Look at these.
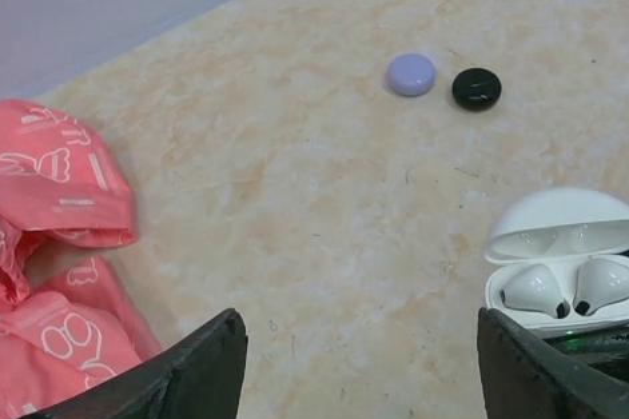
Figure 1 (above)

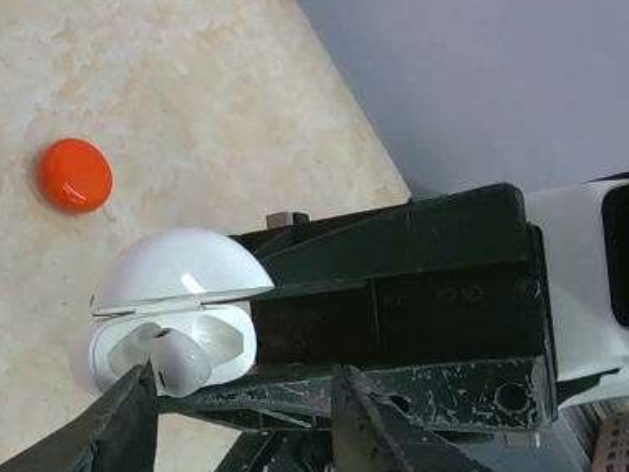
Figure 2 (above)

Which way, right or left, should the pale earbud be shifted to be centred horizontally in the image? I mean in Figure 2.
right
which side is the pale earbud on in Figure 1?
right
